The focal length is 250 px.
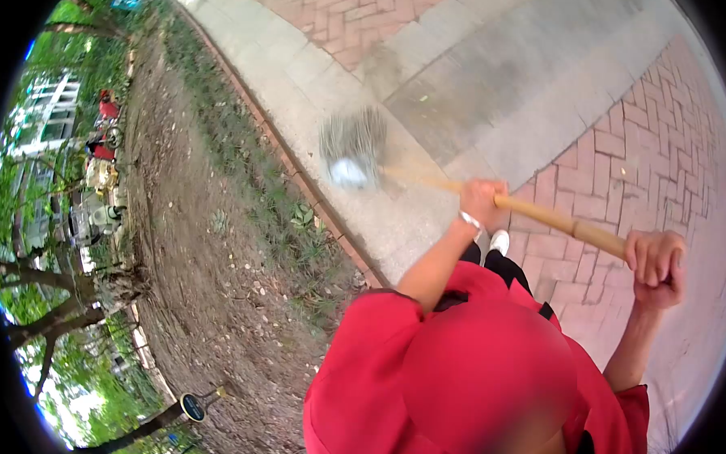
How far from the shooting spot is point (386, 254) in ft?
4.374

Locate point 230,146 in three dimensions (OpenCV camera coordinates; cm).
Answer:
(-95.4, -57.1, 154.8)

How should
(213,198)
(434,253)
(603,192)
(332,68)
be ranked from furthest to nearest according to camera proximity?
(213,198) → (332,68) → (603,192) → (434,253)

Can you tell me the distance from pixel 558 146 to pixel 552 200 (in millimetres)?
281

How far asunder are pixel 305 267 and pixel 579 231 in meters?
1.380

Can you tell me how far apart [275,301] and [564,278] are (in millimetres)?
1771

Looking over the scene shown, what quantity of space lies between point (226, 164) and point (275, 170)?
46.8 cm

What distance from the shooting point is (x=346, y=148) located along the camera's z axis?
3.554 feet

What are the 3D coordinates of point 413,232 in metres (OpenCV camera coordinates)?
(0.260, 0.027, 1.262)

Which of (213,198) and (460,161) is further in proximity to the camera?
(213,198)

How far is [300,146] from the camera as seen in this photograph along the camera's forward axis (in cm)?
143.6

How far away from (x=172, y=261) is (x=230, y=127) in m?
1.430

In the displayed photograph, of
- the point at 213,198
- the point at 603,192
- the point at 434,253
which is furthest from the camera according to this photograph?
the point at 213,198

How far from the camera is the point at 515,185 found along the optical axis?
103.0 centimetres

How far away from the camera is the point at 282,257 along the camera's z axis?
4.822ft

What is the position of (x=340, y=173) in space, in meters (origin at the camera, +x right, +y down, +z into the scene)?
(-0.107, -0.251, 1.145)

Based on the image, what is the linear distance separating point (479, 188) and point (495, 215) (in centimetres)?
5.5

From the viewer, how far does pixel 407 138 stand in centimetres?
117.7

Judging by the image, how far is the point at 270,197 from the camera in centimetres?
145.3

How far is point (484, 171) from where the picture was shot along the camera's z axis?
107.3cm

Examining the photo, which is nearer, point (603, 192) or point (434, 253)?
point (434, 253)

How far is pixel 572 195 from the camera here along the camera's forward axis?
91.3cm
